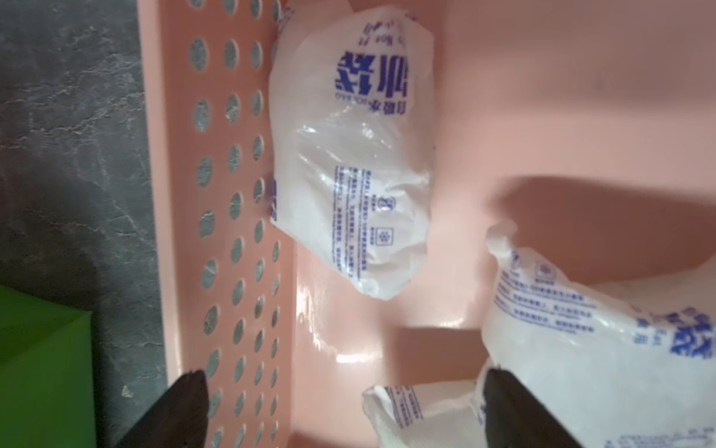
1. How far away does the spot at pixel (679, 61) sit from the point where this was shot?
Looks like 13.6cm.
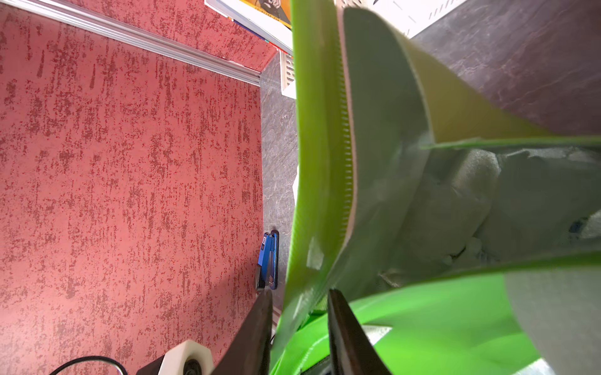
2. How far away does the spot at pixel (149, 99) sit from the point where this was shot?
Looks like 59.9cm.
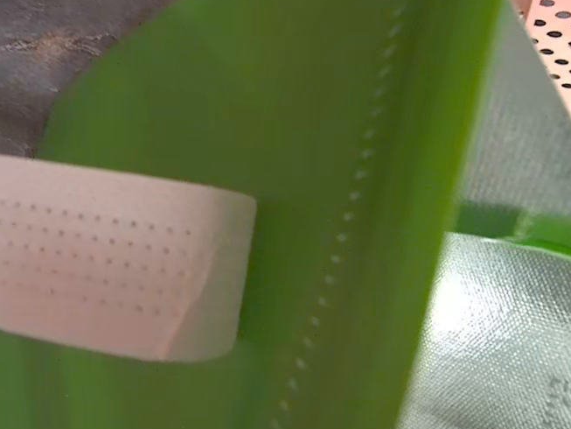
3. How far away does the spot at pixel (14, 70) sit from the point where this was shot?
Looks like 27.3cm.
